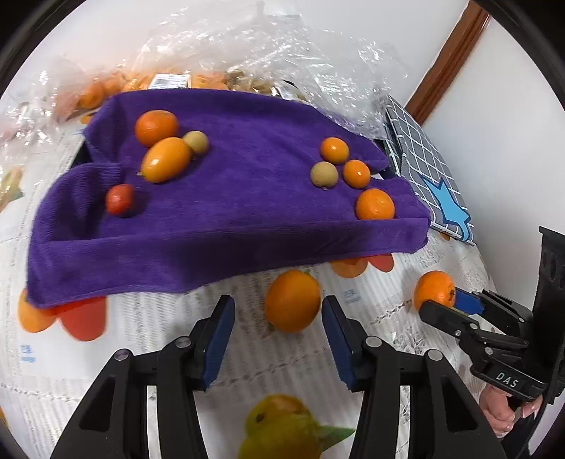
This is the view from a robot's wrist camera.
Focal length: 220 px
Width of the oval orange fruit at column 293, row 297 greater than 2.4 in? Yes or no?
No.
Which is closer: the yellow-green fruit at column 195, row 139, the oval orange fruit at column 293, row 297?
oval orange fruit
